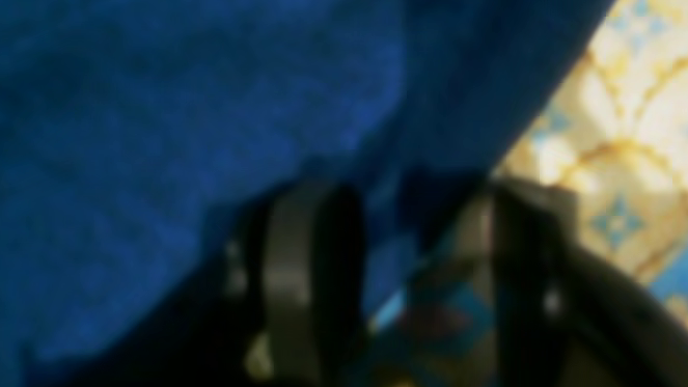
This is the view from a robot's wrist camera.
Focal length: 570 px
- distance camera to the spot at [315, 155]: 0.108m
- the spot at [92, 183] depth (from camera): 0.108m
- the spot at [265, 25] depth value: 0.108m
